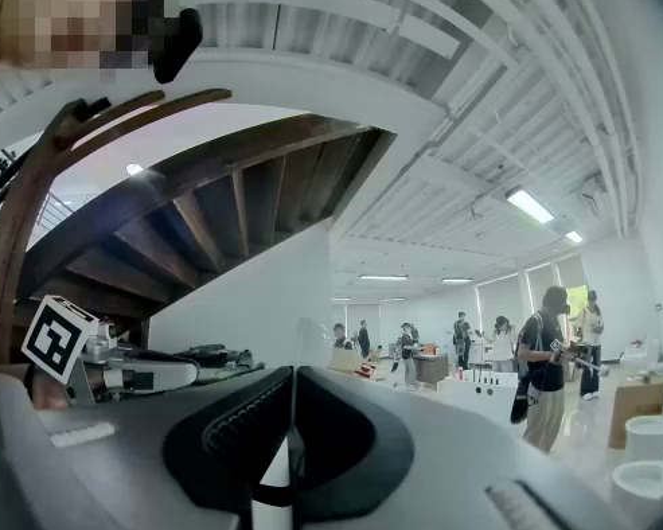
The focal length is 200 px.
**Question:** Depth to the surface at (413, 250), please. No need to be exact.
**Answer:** 3.6 m

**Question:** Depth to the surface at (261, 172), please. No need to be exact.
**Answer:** 1.0 m

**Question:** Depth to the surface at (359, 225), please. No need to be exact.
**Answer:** 2.8 m

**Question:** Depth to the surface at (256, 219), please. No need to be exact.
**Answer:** 1.5 m

